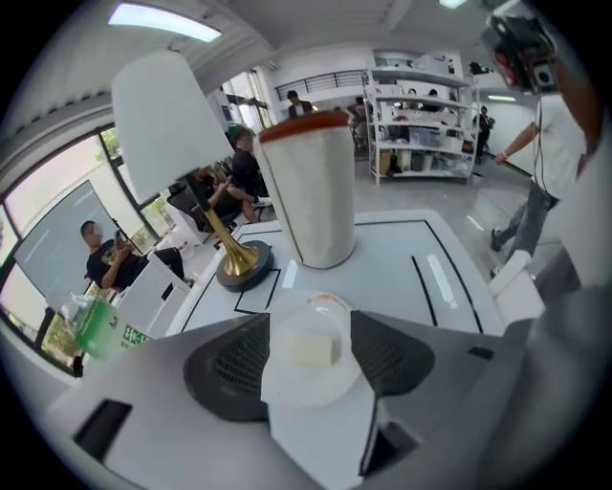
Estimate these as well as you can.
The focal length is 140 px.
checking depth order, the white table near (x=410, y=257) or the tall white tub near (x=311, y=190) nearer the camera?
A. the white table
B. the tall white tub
B

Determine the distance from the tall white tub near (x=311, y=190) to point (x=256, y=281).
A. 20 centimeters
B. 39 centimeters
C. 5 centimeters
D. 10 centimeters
A

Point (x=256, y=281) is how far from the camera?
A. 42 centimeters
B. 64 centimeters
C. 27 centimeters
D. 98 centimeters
C

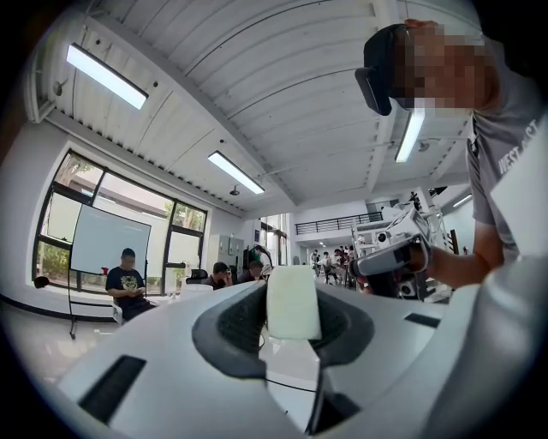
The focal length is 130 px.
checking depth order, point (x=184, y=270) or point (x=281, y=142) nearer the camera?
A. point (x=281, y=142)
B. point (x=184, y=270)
A

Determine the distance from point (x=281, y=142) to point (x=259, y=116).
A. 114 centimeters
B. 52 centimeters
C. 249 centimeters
B

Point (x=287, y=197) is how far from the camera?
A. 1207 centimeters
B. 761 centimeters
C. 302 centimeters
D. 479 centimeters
C

